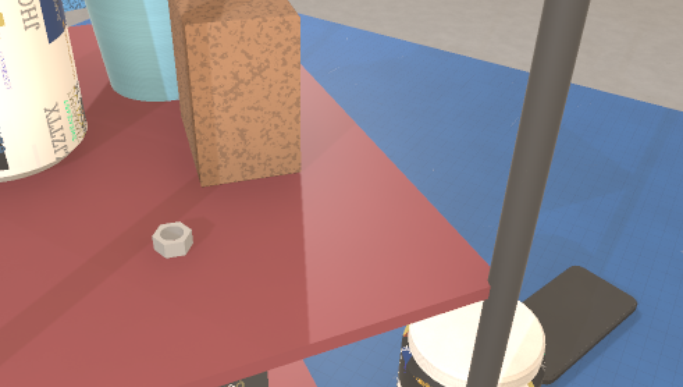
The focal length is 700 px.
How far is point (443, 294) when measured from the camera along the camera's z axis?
0.833 ft

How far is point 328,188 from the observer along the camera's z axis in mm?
307

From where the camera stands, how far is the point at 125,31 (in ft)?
1.117

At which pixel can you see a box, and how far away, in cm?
(237,71), 27.8 cm

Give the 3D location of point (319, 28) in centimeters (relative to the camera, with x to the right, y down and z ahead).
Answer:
(-3.6, -26.6, 112.8)

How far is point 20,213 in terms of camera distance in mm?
285

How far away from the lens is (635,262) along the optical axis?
0.673 meters

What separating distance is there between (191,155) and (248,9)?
0.080 metres

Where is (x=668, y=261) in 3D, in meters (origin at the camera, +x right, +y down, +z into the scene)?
(0.318, 0.065, 0.676)

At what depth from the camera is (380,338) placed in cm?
58.2

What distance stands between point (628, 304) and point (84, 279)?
50.2 centimetres

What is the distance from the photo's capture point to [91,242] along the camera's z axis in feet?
0.891

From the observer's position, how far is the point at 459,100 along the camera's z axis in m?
0.937

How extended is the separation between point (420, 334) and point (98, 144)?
0.212 m

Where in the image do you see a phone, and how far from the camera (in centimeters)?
(576, 316), 59.9 centimeters
